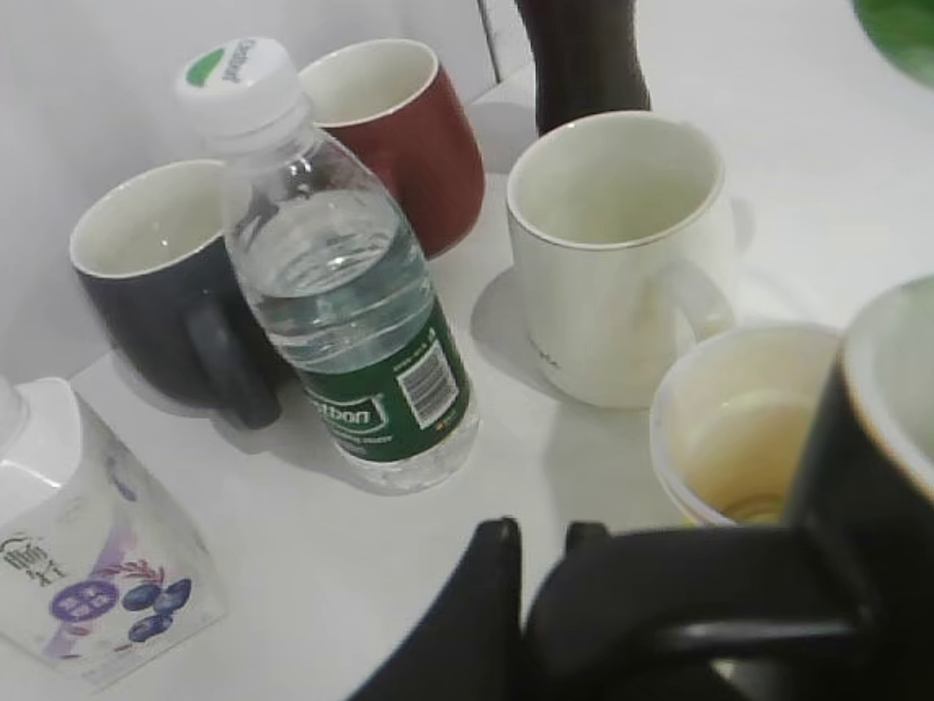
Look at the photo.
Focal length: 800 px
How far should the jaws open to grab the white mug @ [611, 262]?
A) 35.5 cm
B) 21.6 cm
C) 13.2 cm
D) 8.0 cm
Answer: D
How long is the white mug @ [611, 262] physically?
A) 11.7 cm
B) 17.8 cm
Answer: A
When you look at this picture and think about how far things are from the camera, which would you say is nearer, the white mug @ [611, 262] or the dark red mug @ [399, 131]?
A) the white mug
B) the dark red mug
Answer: A
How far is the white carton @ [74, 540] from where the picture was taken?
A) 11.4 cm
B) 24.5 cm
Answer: B
